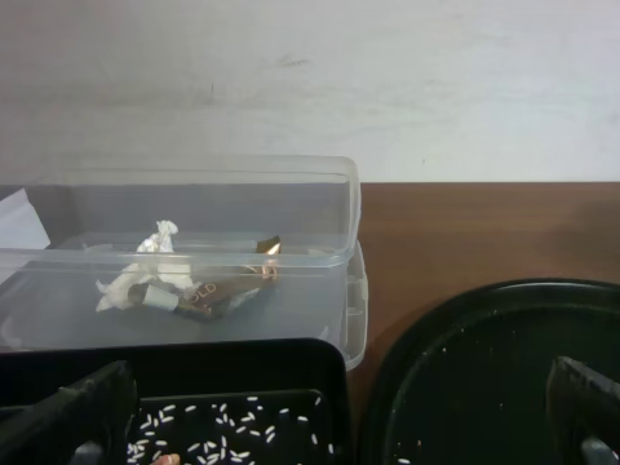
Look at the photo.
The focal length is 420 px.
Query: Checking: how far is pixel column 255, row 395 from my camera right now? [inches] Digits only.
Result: 11.8
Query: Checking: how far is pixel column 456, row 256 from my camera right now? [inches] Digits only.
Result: 17.8
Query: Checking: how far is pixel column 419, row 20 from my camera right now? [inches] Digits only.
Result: 20.6
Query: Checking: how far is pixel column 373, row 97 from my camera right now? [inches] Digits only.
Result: 22.6
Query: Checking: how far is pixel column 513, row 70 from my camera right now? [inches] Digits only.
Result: 21.4
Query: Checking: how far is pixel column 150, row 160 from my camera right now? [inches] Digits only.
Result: 25.2
